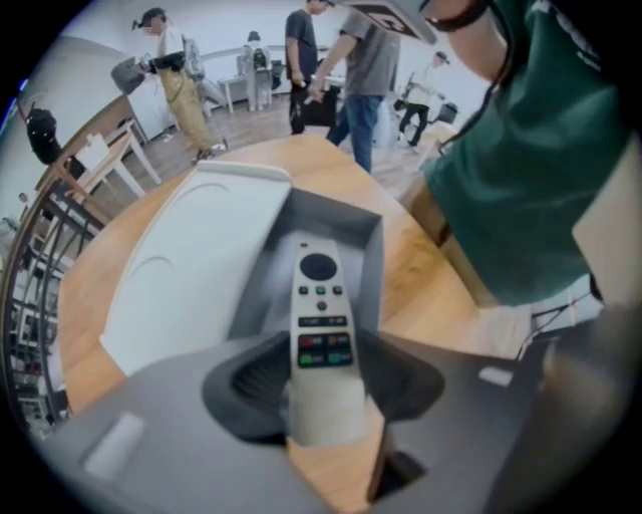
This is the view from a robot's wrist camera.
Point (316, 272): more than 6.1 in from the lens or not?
no
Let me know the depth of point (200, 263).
4.4 in
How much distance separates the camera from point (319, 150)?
12.4 in
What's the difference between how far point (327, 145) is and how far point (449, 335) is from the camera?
5.9 in
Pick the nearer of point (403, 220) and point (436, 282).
point (436, 282)
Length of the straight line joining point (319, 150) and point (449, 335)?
17.9 in
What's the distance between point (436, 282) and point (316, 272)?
8.8 in
